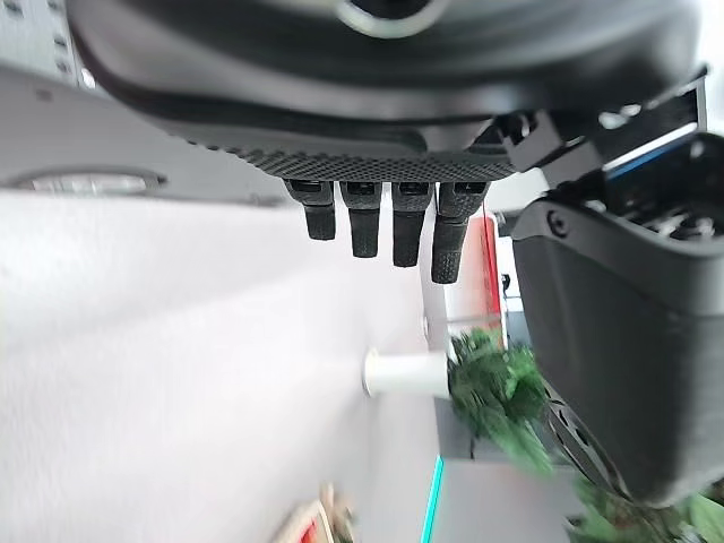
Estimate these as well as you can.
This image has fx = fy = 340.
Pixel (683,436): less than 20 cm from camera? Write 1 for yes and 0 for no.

1

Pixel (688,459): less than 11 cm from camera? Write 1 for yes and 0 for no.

1

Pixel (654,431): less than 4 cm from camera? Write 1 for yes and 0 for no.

0

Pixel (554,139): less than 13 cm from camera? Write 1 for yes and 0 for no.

1

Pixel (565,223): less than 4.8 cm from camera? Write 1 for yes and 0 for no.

0

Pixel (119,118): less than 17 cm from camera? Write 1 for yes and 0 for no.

0

